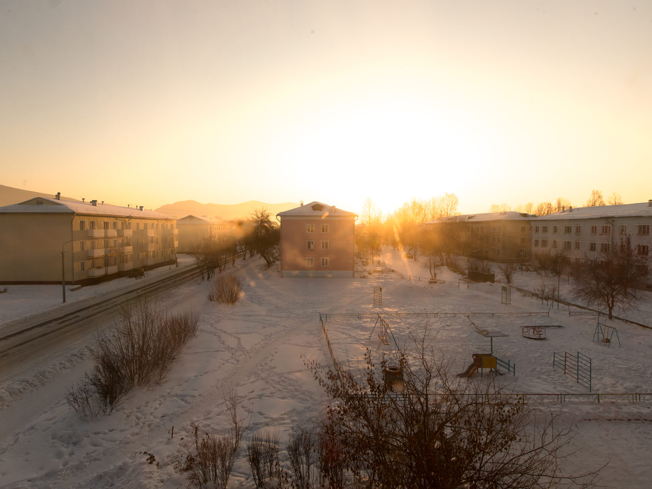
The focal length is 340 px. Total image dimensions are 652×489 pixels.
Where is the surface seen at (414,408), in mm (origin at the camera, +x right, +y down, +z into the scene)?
(1289, 2383, 5025)

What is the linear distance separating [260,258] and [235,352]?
44086 mm

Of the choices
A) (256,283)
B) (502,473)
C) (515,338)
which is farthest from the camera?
(256,283)

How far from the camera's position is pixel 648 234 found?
109ft

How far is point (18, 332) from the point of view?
58.5 feet

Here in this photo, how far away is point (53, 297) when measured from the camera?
26.0 metres

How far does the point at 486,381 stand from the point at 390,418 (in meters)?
10.5

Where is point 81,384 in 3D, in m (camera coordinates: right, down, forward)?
(-8.93, 5.12, 12.44)

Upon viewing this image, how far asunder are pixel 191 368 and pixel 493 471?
12.4 metres

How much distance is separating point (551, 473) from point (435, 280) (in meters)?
27.8

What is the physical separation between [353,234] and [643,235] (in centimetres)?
2801

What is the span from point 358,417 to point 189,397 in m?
8.48

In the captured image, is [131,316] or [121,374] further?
[131,316]

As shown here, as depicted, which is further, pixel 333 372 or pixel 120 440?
pixel 333 372

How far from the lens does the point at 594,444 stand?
31.9 feet

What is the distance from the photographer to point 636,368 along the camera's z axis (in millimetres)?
15183

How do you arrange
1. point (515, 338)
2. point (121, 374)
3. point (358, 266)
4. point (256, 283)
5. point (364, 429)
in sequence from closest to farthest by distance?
point (364, 429) → point (121, 374) → point (515, 338) → point (256, 283) → point (358, 266)

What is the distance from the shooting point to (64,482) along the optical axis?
732cm

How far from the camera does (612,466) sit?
29.0 feet

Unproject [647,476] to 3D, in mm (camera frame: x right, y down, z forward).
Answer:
(7827, 5651, 8515)

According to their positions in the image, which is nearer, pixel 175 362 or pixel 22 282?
pixel 175 362

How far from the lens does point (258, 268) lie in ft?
153

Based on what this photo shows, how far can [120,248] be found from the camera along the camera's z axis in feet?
121
